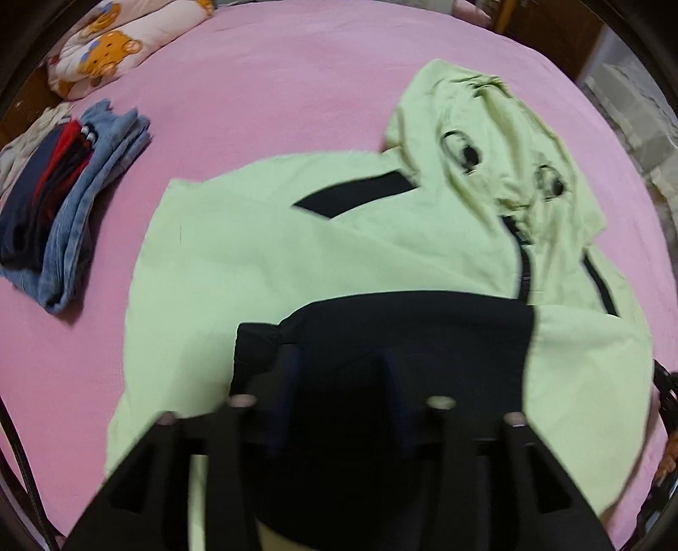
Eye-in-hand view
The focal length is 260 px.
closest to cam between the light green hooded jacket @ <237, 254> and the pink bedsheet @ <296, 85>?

light green hooded jacket

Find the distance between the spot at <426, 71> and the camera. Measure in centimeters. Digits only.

23.7

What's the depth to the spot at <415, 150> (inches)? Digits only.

7.3

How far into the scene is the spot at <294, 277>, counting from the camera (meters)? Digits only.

0.149

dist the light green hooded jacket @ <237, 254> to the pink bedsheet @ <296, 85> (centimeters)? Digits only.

25.5

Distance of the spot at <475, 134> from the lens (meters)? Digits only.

0.209

